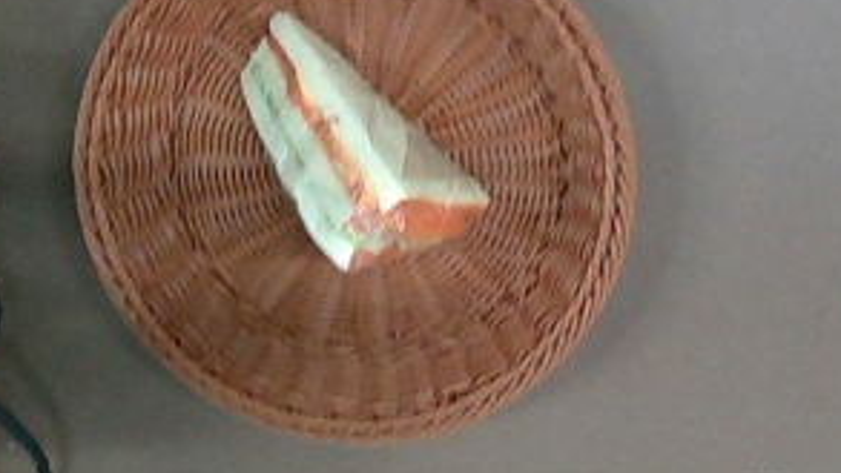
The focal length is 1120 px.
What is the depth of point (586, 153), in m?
0.60
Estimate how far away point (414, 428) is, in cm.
60.6
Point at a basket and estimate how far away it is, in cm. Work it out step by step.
Position in the image: (420, 345)
Edges: (76, 167), (632, 167)
Size in the image = 632 - 76 = 556 px
Actual size: about 29.0 cm
Depth = focal length * actual size / size in the image = 1120 * 29.0 / 556 = 58.4 cm
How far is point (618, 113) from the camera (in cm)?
57.5
